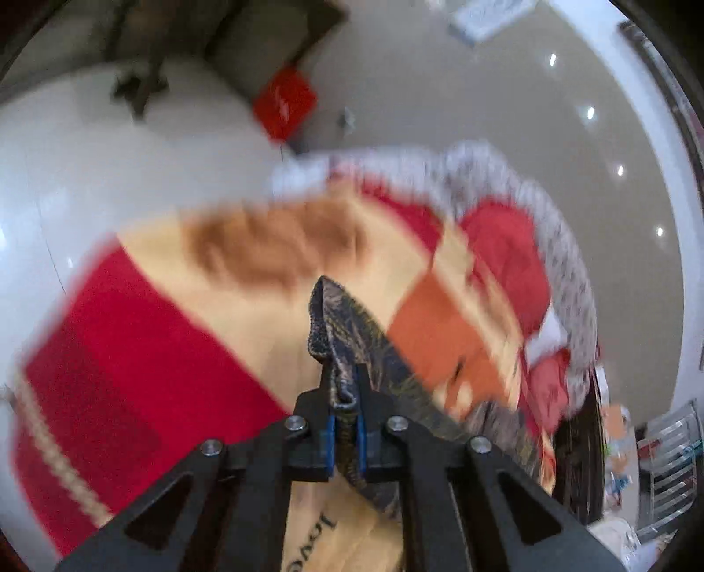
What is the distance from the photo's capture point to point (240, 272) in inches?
7.91

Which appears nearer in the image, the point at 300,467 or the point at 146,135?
the point at 300,467

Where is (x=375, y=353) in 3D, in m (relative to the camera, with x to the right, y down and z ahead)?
(0.020, 0.030, 0.151)

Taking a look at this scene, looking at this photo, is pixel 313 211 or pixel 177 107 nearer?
pixel 313 211

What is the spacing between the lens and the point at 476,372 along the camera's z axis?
32.2 cm

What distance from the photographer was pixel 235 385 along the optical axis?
0.16 metres

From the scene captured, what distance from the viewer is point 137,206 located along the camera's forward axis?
2.004ft

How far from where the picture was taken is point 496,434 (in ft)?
0.95

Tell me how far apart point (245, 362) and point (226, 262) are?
0.08 m

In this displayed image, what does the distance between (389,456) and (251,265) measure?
183mm

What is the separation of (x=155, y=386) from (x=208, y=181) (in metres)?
0.93

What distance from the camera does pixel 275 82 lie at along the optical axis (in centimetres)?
102.8

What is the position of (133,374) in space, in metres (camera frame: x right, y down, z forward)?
(-0.126, 0.045, 0.125)

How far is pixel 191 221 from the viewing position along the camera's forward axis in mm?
200

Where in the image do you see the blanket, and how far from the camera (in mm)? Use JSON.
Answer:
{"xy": [145, 334], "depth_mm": 141}

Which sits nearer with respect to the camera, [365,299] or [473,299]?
[365,299]

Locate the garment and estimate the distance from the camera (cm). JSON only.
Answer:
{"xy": [339, 325], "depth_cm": 14.2}

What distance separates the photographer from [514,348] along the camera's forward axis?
0.45m

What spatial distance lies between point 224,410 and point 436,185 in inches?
34.88
